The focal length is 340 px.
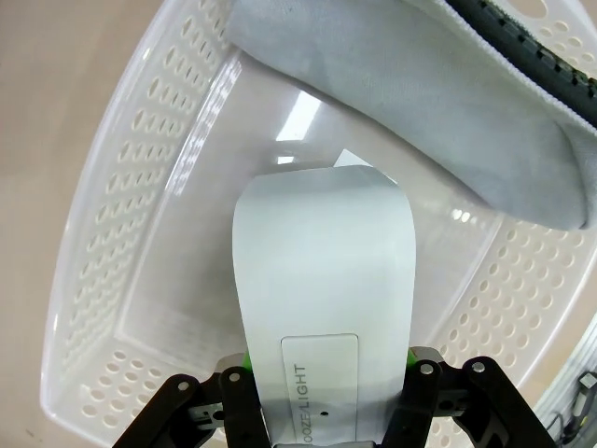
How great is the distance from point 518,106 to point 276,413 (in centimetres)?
13.3

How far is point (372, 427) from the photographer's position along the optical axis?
0.102 meters

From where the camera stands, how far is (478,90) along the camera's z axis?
3.94 inches

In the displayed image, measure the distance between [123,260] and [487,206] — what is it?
0.210 meters

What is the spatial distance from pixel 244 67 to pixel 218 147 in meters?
0.044

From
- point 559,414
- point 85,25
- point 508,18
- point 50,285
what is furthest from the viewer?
point 559,414

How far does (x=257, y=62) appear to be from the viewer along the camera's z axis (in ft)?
0.520

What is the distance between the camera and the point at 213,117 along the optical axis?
0.163 metres

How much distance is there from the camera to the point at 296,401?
0.098 m

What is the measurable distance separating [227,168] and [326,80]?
0.220 ft

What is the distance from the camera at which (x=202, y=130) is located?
0.163 m

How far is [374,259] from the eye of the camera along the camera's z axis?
0.082 meters

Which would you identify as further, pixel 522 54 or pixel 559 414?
pixel 559 414

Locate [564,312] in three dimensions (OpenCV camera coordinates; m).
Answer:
(0.131, 0.041, 0.126)

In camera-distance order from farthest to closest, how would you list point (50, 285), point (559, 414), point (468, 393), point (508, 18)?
point (559, 414) > point (50, 285) > point (468, 393) > point (508, 18)

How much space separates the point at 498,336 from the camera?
15.9 cm

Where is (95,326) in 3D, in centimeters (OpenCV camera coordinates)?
(-10.4, 4.9, 14.5)

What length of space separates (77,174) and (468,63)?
0.639ft

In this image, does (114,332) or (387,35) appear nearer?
(387,35)

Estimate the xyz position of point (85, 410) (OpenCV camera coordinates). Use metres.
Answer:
(-0.104, 0.088, 0.124)

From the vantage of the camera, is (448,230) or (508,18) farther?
(448,230)

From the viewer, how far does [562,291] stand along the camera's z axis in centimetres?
13.1

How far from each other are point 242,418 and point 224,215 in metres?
0.111
